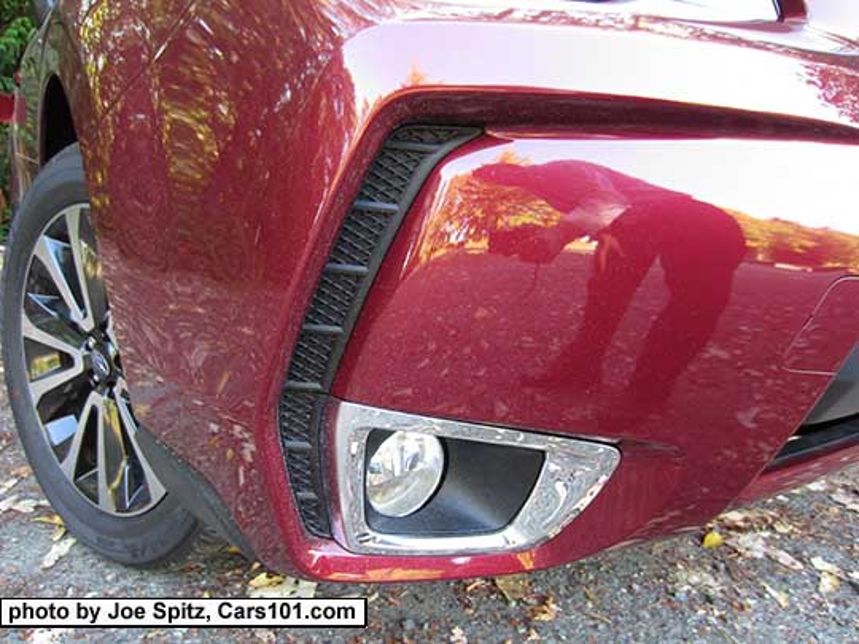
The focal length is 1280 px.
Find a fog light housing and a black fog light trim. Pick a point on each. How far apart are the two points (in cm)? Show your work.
Fog light housing: at (404, 473), depth ≈ 142.3 cm
Black fog light trim: at (466, 490), depth ≈ 144.3 cm
Offset in the image plane ≈ 7.3 cm
Depth offset = 144.3 - 142.3 = 2.0 cm
Total distance = sqrt(offset in the image plane^2 + depth offset^2) = sqrt(7.3^2 + 2.0^2) = 7.6 cm
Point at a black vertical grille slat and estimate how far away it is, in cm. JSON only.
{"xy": [349, 301], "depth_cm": 129.1}
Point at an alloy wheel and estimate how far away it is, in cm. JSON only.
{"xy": [81, 369], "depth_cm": 188.5}
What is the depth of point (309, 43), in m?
1.256
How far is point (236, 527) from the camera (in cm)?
143.7
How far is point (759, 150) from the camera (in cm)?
127.1
